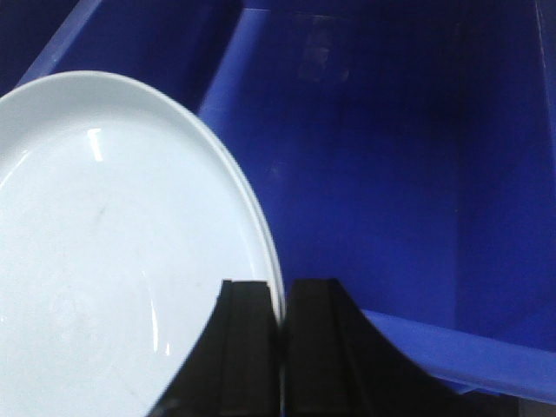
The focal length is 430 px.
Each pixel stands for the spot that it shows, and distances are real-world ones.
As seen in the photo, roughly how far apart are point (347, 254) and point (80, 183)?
27.0 cm

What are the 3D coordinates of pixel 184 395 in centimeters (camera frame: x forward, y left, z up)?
(7.2, 1.5, -3.4)

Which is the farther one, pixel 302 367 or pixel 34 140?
pixel 34 140

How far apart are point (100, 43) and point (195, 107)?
0.18 meters

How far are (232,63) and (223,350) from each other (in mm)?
524

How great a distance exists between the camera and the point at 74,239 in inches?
6.48

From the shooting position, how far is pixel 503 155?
13.00 inches

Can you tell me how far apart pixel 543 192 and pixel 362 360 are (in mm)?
227

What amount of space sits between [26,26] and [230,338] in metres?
0.47

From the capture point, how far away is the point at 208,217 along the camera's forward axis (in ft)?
0.49

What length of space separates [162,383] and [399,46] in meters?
0.52

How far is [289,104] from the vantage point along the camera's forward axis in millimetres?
507

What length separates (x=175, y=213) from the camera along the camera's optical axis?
0.15 metres

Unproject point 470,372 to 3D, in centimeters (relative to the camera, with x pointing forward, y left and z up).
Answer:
(18.4, -8.2, -7.6)

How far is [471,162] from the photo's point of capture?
40.5cm

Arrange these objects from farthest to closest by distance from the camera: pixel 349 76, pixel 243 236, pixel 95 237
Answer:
pixel 349 76 → pixel 95 237 → pixel 243 236

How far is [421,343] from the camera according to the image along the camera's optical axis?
194mm

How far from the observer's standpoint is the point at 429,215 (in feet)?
1.34

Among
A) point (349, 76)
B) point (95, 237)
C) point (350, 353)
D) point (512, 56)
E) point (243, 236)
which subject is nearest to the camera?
point (350, 353)

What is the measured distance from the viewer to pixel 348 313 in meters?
0.10

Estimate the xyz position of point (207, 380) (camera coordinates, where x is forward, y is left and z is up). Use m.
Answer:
(0.076, 0.012, -0.033)

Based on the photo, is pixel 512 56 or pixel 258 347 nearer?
pixel 258 347

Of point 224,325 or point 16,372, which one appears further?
point 16,372
